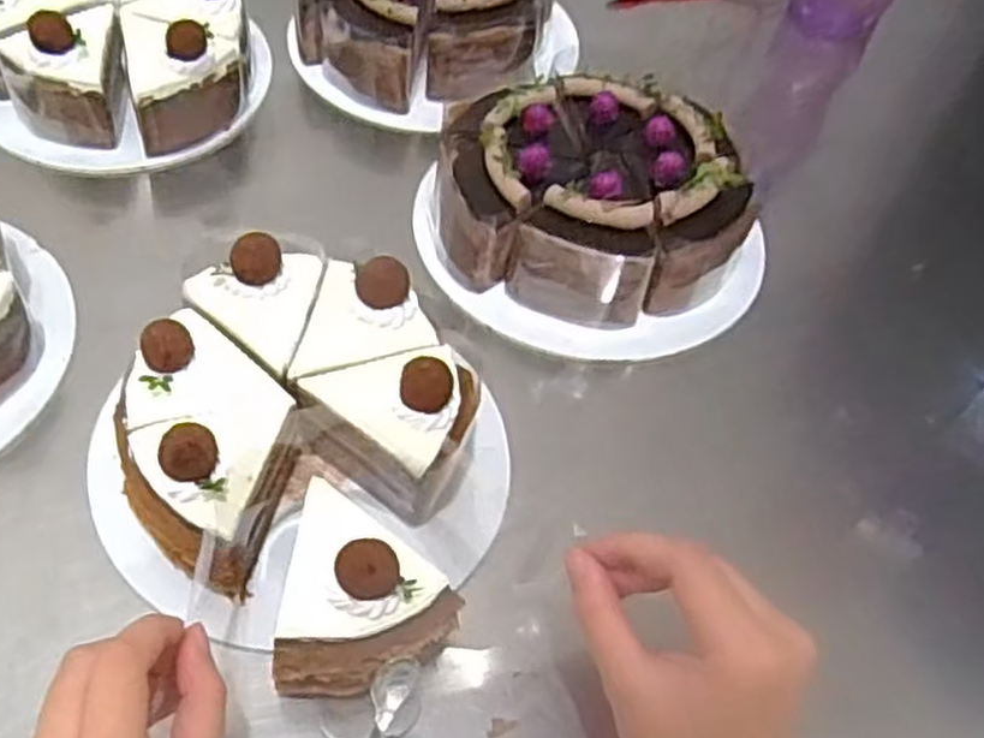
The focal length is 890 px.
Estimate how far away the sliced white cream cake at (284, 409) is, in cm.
42.2
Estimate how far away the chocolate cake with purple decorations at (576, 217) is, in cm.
52.7
